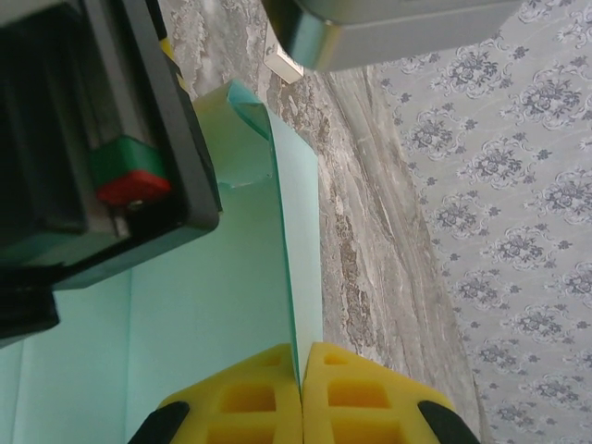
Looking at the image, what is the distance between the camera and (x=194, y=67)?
0.218 m

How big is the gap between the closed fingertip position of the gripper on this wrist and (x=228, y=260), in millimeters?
51

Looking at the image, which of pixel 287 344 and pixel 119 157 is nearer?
pixel 119 157

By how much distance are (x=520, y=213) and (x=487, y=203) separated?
38 mm

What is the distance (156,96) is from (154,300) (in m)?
0.112

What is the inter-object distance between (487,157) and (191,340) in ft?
1.412

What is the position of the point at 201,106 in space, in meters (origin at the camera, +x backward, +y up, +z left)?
(-0.098, 0.031, 0.026)

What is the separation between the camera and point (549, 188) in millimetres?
421

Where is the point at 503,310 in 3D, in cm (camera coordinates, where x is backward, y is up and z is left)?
(-50.8, -12.5, -29.3)

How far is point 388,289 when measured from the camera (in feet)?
1.206

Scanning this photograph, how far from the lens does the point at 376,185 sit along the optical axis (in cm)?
38.7

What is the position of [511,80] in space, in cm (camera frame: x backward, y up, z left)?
(-39.9, 15.8, -24.0)

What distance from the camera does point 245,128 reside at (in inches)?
4.06

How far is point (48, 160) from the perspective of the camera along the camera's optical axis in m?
0.034

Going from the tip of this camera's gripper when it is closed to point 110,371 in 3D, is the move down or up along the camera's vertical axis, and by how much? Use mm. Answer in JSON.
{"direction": "down", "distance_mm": 23}

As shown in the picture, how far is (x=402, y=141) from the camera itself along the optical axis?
47.4cm

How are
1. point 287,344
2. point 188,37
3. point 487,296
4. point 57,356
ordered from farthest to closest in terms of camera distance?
point 487,296, point 188,37, point 57,356, point 287,344

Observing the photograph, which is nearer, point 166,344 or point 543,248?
point 166,344

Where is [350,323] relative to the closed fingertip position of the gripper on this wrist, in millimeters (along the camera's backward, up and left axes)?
(-210, -49, -43)

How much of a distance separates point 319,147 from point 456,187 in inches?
9.89

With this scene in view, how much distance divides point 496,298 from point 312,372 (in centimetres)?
52.0

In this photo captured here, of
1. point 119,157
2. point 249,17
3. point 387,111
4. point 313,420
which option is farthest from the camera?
point 387,111

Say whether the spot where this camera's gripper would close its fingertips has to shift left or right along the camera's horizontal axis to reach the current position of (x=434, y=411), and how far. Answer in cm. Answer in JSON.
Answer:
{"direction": "right", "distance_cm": 2.2}

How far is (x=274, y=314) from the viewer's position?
12.5cm

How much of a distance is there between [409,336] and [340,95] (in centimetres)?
26.2

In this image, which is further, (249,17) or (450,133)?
(450,133)

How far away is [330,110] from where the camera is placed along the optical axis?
338mm
